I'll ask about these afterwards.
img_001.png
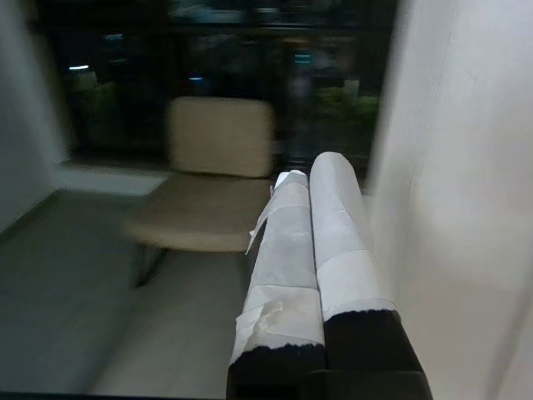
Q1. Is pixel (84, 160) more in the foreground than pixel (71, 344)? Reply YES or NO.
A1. NO

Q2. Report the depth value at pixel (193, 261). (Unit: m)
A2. I'd say 1.99 m.

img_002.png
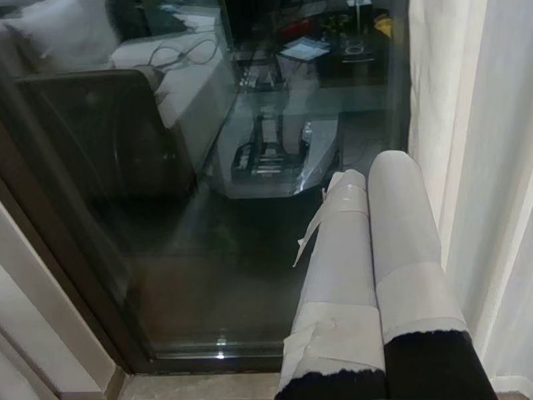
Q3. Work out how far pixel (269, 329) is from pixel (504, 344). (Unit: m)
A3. About 0.61 m.

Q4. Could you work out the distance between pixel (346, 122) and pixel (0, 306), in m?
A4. Looks like 0.83 m.

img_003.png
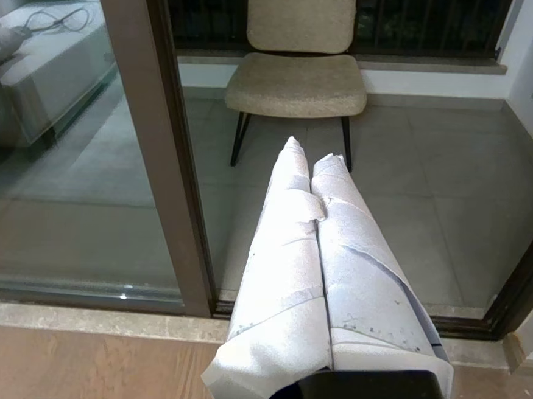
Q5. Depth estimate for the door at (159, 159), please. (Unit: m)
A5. The depth is 0.90 m.

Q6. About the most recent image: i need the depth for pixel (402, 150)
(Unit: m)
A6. Depth: 2.04 m.

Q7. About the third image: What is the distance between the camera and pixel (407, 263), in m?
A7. I'd estimate 1.54 m.

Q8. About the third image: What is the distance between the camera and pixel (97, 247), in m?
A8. I'd say 1.19 m.

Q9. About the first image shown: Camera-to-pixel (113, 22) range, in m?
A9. Somewhere near 2.05 m.

